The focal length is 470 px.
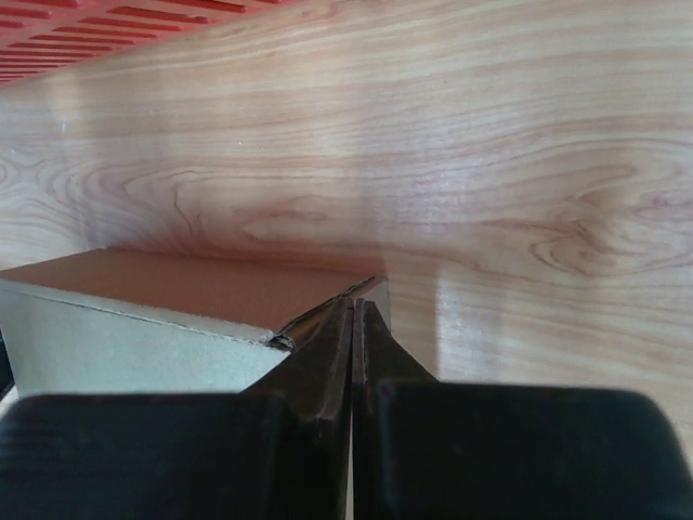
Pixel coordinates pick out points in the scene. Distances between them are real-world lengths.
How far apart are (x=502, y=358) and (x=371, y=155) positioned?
0.09 meters

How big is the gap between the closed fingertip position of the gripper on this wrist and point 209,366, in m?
0.05

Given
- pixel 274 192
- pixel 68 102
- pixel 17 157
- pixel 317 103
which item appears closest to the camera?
pixel 317 103

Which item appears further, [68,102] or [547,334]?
[68,102]

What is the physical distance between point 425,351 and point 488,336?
0.087 ft

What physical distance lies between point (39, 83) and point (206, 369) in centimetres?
21.9

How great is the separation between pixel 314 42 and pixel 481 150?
0.07m

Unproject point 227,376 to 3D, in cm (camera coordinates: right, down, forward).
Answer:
(-3.9, 3.8, 15.3)

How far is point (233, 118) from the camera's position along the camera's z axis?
0.20 metres

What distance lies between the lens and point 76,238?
0.28 metres

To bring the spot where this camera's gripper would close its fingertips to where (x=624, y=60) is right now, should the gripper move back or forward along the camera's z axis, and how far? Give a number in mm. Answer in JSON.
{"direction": "back", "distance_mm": 24}

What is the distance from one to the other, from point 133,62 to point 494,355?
209mm

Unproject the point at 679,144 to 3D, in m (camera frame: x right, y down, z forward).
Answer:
(0.090, -0.031, 0.123)

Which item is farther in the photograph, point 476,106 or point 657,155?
point 476,106

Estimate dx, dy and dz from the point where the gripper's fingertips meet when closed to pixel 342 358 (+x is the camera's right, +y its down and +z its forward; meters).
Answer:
(0.004, 0.003, -0.054)

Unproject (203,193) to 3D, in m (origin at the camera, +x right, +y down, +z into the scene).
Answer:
(-0.068, -0.032, 0.220)

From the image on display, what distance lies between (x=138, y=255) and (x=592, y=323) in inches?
8.44

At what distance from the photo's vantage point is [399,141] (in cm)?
16.4

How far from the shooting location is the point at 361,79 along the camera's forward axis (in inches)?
6.51

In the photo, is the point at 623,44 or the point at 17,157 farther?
the point at 17,157

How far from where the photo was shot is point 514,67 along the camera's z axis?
139 millimetres

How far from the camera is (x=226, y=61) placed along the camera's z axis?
0.636 ft

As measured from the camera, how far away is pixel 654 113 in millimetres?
125

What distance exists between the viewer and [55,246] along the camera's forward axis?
0.979ft

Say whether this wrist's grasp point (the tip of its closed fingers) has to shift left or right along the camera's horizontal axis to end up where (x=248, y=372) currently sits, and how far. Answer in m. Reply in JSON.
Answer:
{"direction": "left", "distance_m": 0.026}

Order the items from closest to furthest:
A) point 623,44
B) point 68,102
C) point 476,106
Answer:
1. point 623,44
2. point 476,106
3. point 68,102

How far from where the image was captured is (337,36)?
166mm
